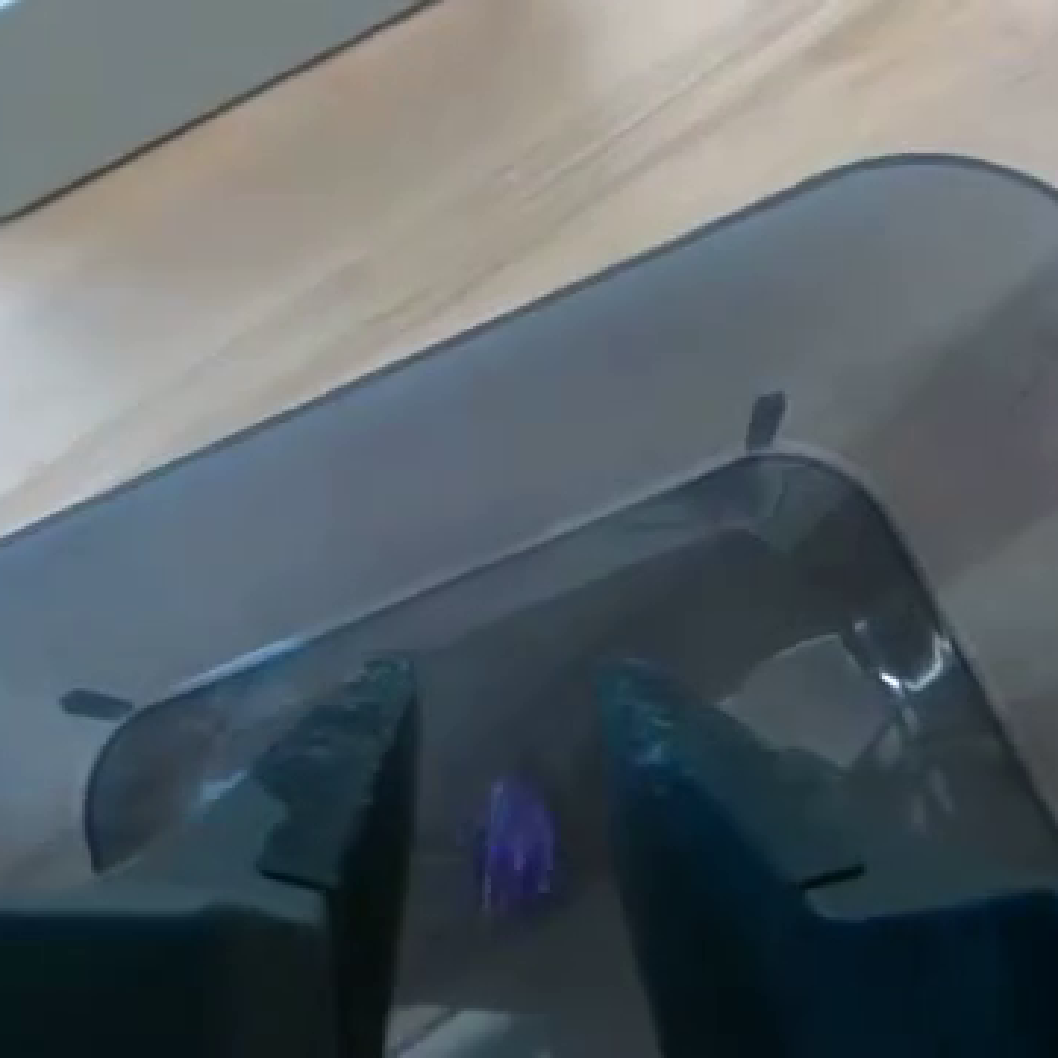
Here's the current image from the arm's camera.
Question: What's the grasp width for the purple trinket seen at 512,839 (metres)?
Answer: It measures about 0.014m.

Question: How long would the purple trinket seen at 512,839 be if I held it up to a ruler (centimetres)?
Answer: 2.5cm end to end.

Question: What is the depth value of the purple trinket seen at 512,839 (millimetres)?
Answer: Its depth is about 181mm.

